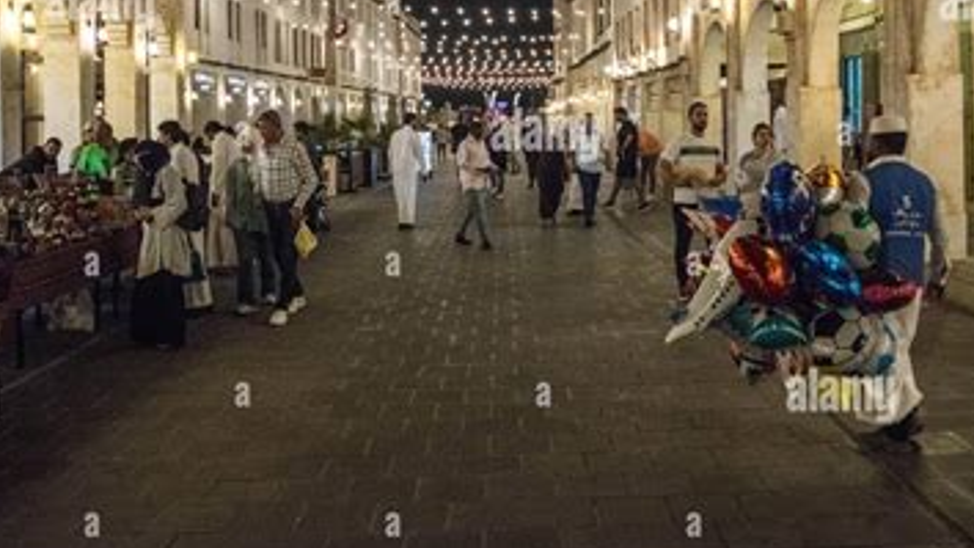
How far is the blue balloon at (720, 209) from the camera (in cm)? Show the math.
Edge pixels: (698, 203), (743, 209)
Real span ≈ 27.3 cm
Span in the image = √((743 - 698)² + (209 - 203)²) = 45 px
Focal length ≈ 1210 px
Distance = focal length × real span / span in the image = 1210 × 27.3 / 45 = 734.1 cm
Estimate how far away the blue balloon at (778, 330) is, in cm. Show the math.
Edge pixels: (747, 336), (808, 336)
Real span ≈ 31.2 cm
Span in the image = 808 - 747 = 61 px
Distance = focal length × real span / span in the image = 1210 × 31.2 / 61 = 618.9 cm
